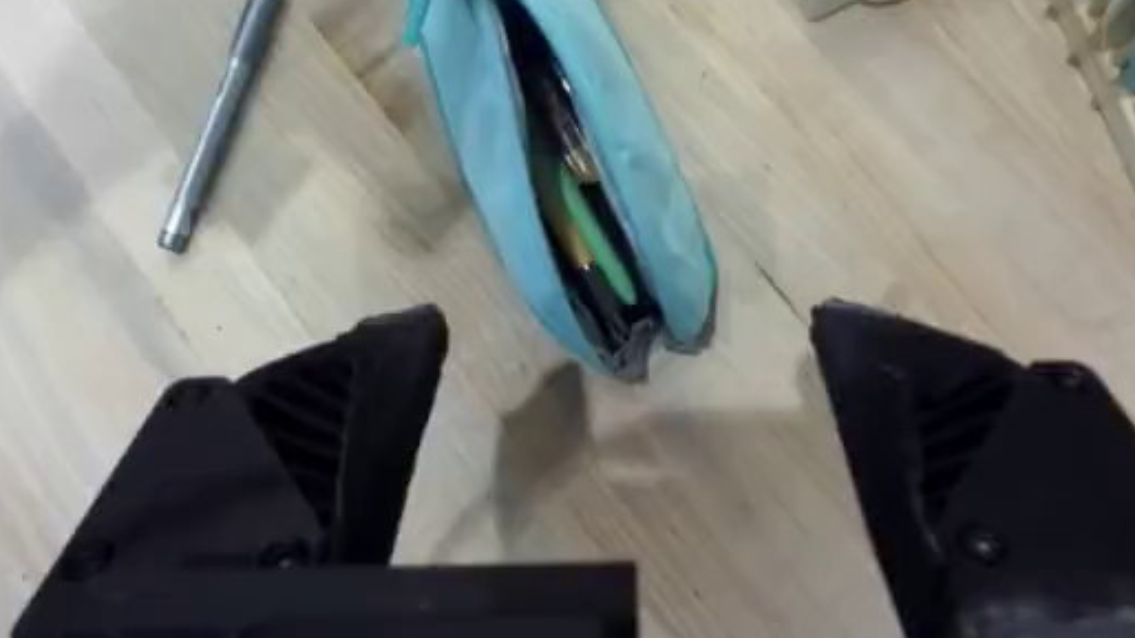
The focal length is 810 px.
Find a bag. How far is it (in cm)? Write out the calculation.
Location: (581, 199)
Edge pixels: (459, 164), (636, 78)
Size in the image = √((636 - 459)² + (164 - 78)²) = 197 px
Real size ≈ 7.9 cm
Depth = focal length · real size / size in the image = 810 · 7.9 / 197 = 32.5 cm
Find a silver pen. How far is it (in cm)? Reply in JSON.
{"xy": [252, 36], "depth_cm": 39.3}
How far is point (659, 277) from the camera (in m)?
0.291
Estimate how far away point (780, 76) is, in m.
0.387
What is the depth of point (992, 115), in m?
0.379
